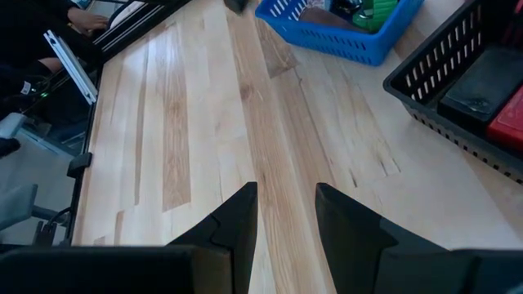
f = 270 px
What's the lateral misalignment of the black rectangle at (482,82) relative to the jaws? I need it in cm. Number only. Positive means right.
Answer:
15.6
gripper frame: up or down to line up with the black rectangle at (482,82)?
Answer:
up
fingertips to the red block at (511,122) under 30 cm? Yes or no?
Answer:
Yes
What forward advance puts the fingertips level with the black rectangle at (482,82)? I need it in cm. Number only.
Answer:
10.9
